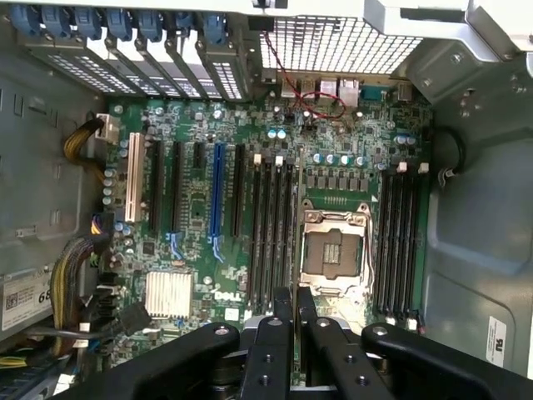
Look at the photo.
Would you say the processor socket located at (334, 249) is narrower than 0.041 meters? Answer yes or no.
no
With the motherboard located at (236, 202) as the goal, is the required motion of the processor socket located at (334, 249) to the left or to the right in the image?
left
